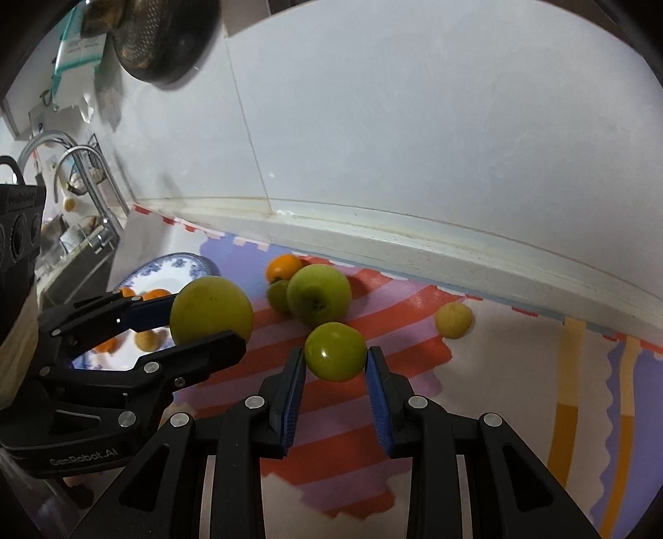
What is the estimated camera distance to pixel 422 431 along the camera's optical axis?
6.5 centimetres

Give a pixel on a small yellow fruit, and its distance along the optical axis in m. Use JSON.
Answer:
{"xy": [453, 319], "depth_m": 0.170}

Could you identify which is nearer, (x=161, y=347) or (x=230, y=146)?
(x=161, y=347)

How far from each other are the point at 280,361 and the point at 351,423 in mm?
74

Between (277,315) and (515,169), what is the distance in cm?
22.4

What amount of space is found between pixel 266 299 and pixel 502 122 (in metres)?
0.244

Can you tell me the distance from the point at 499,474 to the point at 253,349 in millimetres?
194

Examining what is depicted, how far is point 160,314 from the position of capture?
0.428ft

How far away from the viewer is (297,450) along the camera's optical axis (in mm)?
140

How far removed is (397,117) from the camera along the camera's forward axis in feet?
0.471

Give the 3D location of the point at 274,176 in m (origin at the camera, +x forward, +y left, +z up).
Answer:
(0.237, 0.061, 0.109)

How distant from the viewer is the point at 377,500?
110 millimetres

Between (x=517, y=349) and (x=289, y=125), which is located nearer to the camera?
(x=517, y=349)

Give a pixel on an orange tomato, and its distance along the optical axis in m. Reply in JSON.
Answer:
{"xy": [284, 268], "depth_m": 0.231}

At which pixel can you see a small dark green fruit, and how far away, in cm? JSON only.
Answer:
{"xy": [277, 296], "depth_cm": 21.4}

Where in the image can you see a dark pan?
[165, 38]

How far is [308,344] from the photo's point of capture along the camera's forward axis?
0.117 meters

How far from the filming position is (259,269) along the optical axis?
269 mm

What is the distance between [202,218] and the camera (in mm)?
331

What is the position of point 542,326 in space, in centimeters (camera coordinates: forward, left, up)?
(15.7, -17.0, -3.4)
